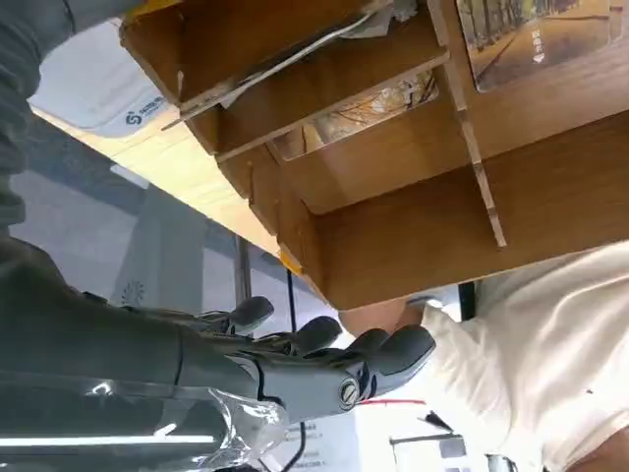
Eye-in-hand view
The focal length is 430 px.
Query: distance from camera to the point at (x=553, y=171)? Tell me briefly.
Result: 21.1 centimetres.
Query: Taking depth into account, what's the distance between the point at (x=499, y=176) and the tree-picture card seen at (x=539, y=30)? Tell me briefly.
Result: ~7.1 centimetres
